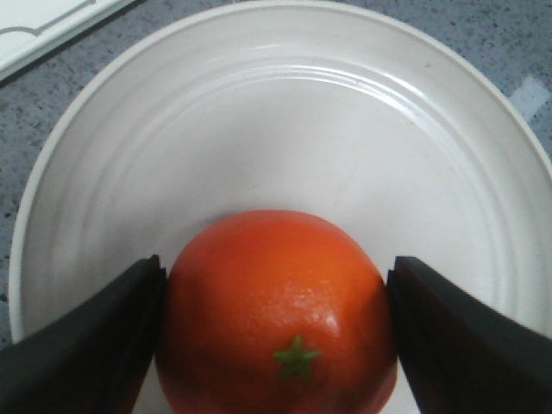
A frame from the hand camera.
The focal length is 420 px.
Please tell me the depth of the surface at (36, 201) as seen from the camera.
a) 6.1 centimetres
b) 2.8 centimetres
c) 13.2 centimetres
c) 13.2 centimetres
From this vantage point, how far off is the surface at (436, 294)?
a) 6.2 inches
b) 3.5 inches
b) 3.5 inches
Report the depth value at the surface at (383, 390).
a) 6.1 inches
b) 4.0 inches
b) 4.0 inches
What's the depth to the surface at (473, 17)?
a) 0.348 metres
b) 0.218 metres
b) 0.218 metres
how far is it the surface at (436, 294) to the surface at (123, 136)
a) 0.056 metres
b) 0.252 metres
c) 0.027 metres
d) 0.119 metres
d) 0.119 metres
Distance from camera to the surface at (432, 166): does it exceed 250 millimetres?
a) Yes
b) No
b) No
